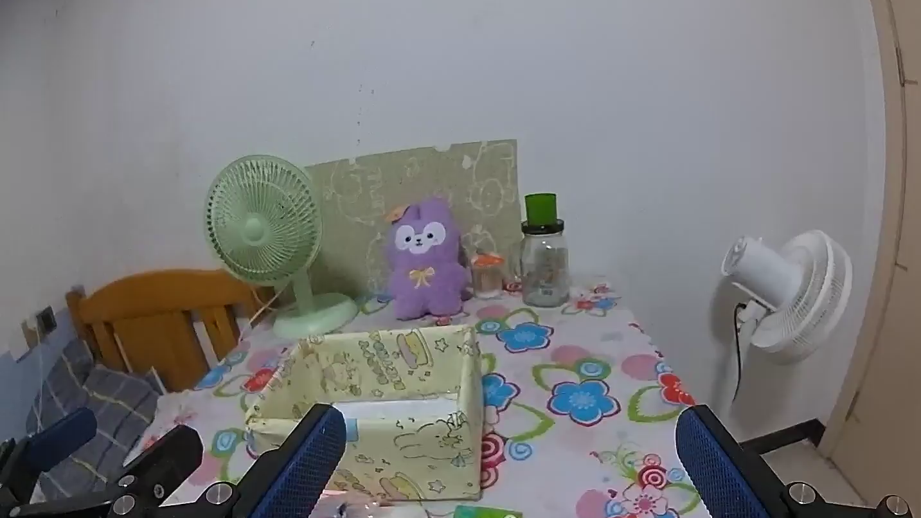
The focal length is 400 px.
Viewed in portrait after a clockwise quarter-turn, does the white floor fan at (797,287) lie toward the bottom or top?
[1] bottom
[2] top
1
Would cropping away the left half of the photo leave the white floor fan at (797,287) in it?
[1] no
[2] yes
2
